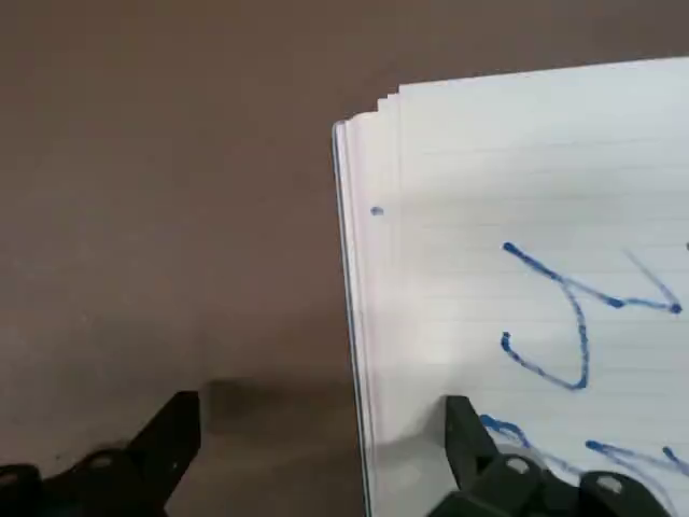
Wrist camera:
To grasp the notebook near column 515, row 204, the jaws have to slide right.
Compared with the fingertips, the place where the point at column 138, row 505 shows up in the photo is lower.
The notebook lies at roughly 5.4 inches from the camera.
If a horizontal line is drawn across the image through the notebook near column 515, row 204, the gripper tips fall below it.
